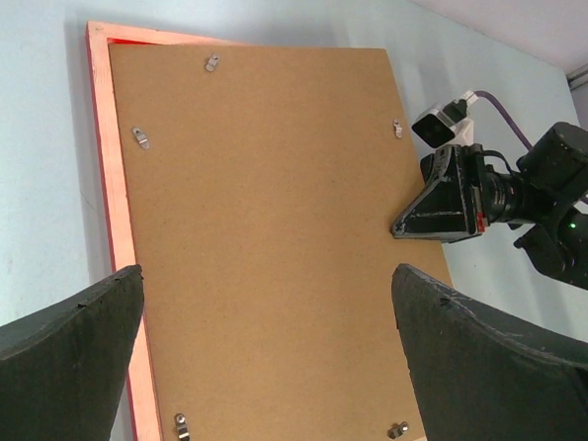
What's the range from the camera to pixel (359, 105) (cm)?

Pixel (359, 105) is at a depth of 46.7 cm.

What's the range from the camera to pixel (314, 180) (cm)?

Pixel (314, 180) is at a depth of 42.7 cm.

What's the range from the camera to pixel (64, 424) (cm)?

Pixel (64, 424) is at a depth of 8.9 cm.

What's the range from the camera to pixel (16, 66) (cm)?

Pixel (16, 66) is at a depth of 34.4 cm.

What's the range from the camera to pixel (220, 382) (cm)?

Pixel (220, 382) is at a depth of 35.1 cm.

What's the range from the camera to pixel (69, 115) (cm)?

Pixel (69, 115) is at a depth of 35.6 cm.

